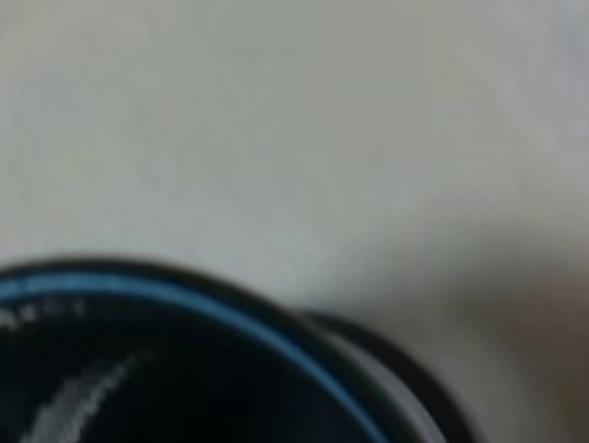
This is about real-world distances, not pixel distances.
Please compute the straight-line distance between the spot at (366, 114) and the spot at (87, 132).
~5.4 cm
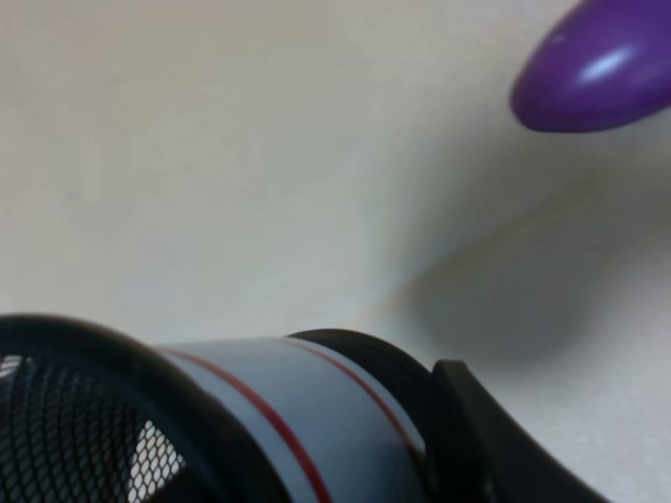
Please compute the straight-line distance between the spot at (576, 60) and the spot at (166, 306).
~19.1 cm
